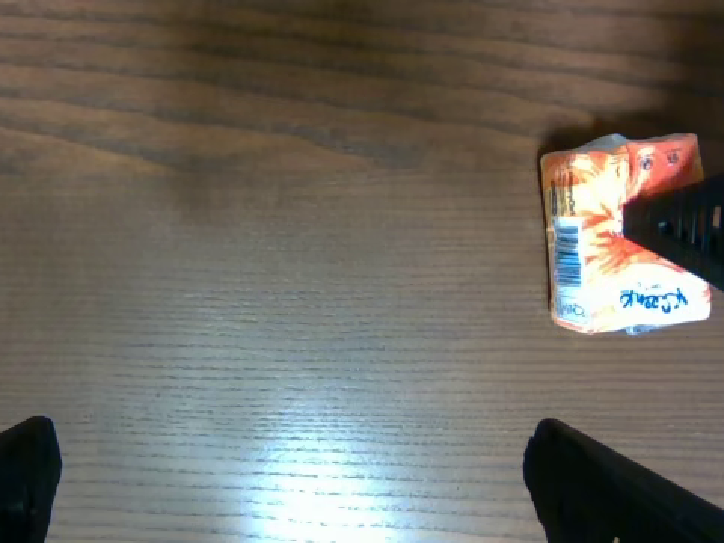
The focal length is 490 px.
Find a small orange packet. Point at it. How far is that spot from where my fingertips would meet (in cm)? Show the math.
Where the fingertips would meet: pixel (288, 446), depth ~ 9.5 cm
Small orange packet: pixel (622, 288), depth ~ 19.3 cm
Forward = object depth - fingertip depth = 19.3 - 9.5 = 9.8 cm
Right of the fingertips ~ 13.1 cm
Down from the fingertips ~ -2.7 cm
Total distance = sqrt(forward**2 + right**2 + down**2) = sqrt(9.8**2 + 13.1**2 + (-2.7)**2) = 16.6 cm
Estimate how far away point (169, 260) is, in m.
0.211
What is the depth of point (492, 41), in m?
0.202
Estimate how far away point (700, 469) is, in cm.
23.1
